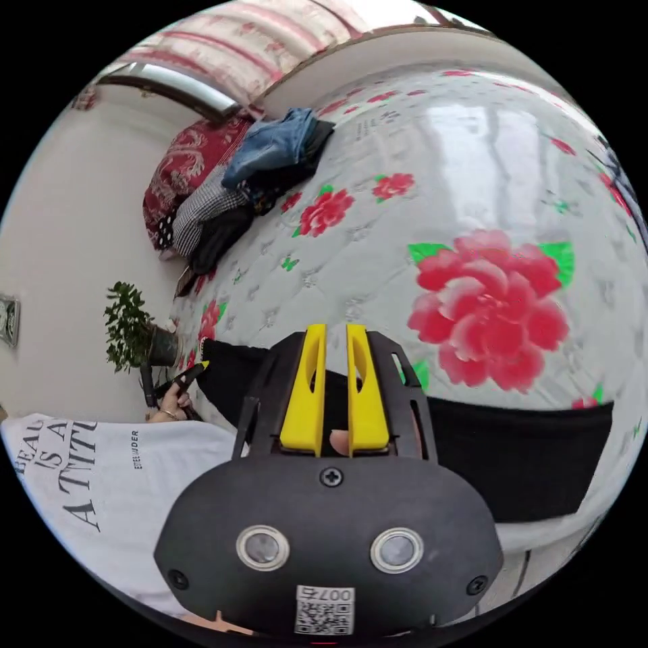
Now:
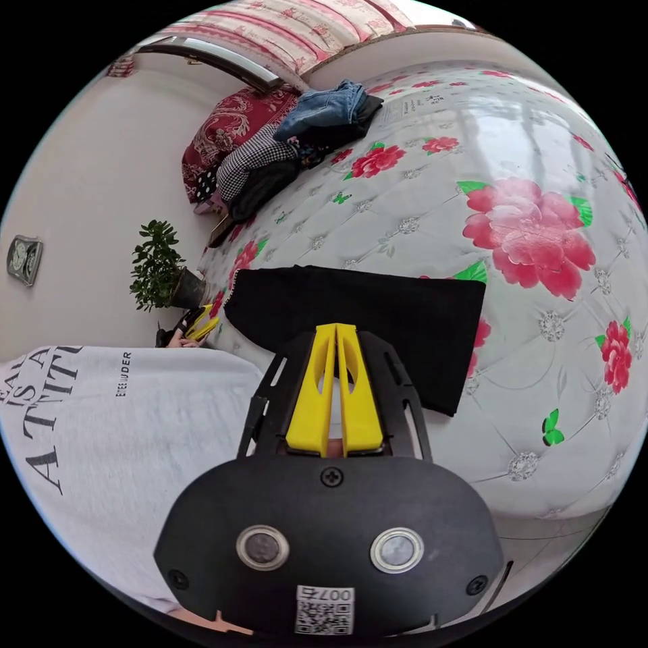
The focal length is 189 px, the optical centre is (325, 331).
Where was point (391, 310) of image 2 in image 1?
[339, 409]
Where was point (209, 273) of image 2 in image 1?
[181, 325]
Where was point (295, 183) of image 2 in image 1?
[250, 234]
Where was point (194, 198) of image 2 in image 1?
[157, 244]
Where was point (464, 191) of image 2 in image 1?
[414, 260]
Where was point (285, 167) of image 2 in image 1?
[237, 217]
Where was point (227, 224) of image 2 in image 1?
[190, 274]
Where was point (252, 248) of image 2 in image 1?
[214, 308]
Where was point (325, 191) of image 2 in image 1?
[275, 250]
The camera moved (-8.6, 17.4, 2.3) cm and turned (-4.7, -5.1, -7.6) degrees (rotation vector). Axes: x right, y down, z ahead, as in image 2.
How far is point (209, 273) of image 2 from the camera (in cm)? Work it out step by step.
Match in image 1: (181, 325)
Lens distortion: too large to triangulate
Depth by eye ≈ 139.0 cm
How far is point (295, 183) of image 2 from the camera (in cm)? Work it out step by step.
Match in image 1: (250, 234)
Lens distortion: too large to triangulate
Depth by eye ≈ 83.9 cm
